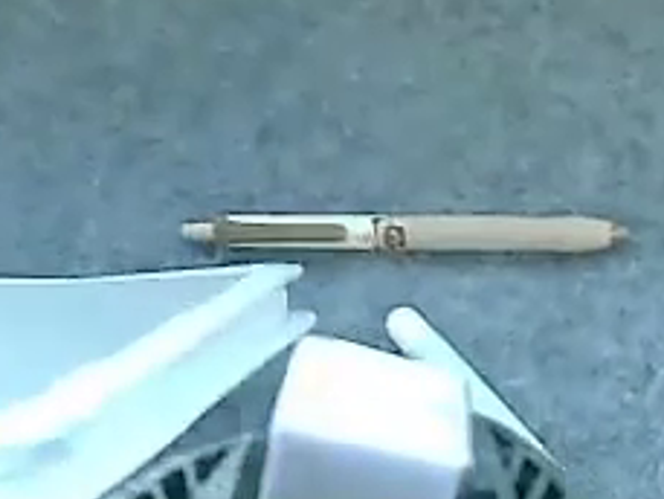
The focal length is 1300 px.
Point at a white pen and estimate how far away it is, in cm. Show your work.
Pixel: (242, 227)
Edges: (184, 234), (627, 234)
Size in the image = 627 − 184 = 443 px
Real size ≈ 14.4 cm
Distance = focal length × real size / size in the image = 1300 × 14.4 / 443 = 42.3 cm
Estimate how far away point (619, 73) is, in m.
0.42
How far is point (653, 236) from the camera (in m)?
0.39
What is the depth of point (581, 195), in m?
0.40
